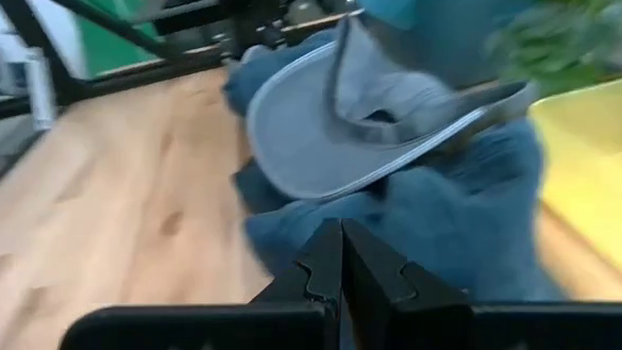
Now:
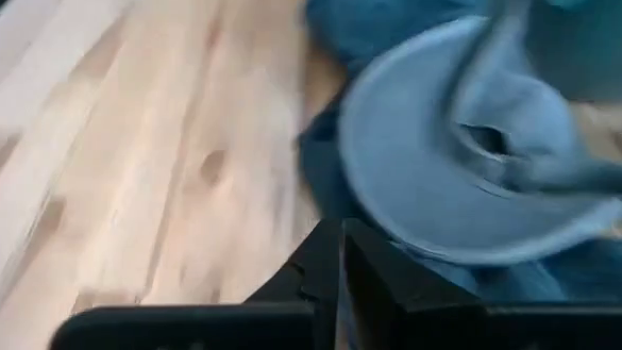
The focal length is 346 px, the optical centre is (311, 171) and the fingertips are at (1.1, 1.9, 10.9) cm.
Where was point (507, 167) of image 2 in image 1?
[397, 129]
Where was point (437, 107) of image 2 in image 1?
[325, 107]
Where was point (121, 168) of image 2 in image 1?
[92, 249]
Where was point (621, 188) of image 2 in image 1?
[481, 103]
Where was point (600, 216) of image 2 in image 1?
[463, 120]
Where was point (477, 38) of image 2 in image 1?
[338, 53]
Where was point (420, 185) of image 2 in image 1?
[324, 160]
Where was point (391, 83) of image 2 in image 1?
[280, 101]
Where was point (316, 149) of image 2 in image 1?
[246, 174]
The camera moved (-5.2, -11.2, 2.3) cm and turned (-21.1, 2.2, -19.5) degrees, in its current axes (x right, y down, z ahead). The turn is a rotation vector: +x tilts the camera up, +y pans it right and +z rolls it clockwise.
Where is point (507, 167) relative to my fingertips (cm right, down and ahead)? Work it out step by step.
Match in image 1: (397, 129)
Lens distortion: small
Without the rotation = (397, 129) rotated by (21.1, -2.2, 19.5) degrees = (424, 25)
Shift in y = 25 - 167 = -142 px
Pixels from centre = 25 - 171 = -146 px
Depth = (focal length × move down - pixels from centre × move ahead) / shift = (346 × (-11.2) - (-146) × 2.3) / (-142) = (-3875.2 - (-335.8)) / (-142) = -3539.4 / (-142) = 24.9 cm
Right of the camera ≈ 14.3 cm
Down from the camera ≈ -0.3 cm
From the fingertips = (right, down, depth) - fingertips = (14.3, -0.3, 24.9) - (1.1, 1.9, 10.9) = (13.2, -2.2, 14.0) cm
Would the fingertips close on that exact spot? no
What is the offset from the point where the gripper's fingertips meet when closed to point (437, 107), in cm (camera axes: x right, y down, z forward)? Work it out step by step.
Match in image 1: (325, 107)
Lens distortion: small
Without the rotation = (325, 107) rotated by (21.1, -2.2, 19.5) degrees = (360, -31)
Shift in y = -31 - 107 = -138 px
Pixels from centre = -31 - 171 = -202 px
Depth = (focal length × move down - pixels from centre × move ahead) / shift = (346 × (-11.2) - (-202) × 2.3) / (-138) = (-3875.2 - (-464.6)) / (-138) = -3410.6 / (-138) = 24.7 cm
Right of the camera = (x - centre x) × depth / focal length = (437 - 311) × 24.7 / 346 = 9.0 cm
Down from the camera = (y - centre y) × depth / focal length = (107 - 171) × 24.7 / 346 = -4.6 cm
From the fingertips = (right, down, depth) - fingertips = (9.0, -4.6, 24.7) - (1.1, 1.9, 10.9) = (7.9, -6.5, 13.8) cm
Would the fingertips close on that exact spot? no
